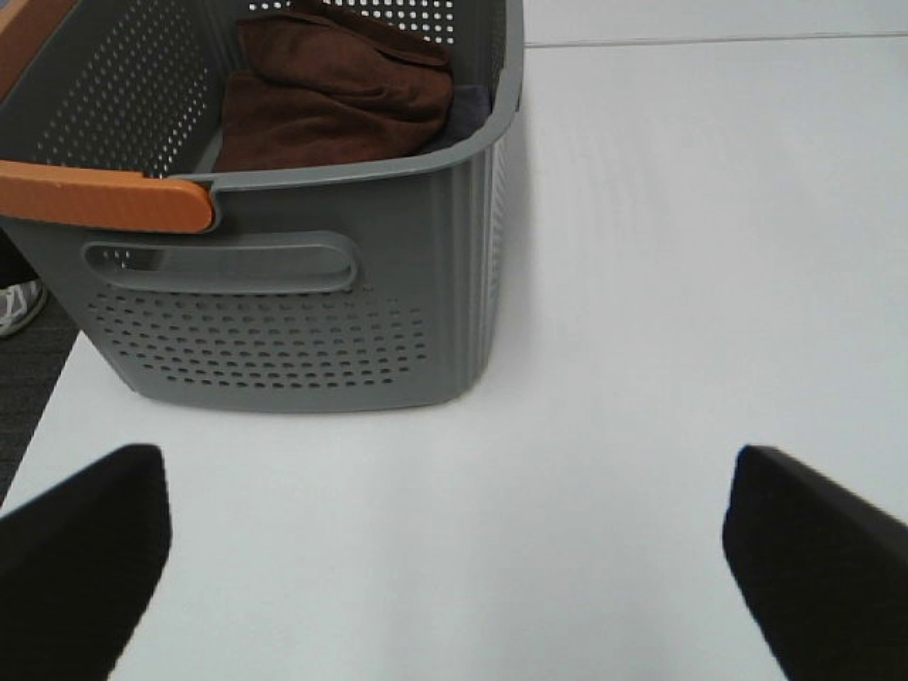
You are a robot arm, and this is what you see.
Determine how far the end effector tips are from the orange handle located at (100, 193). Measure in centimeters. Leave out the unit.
21.8
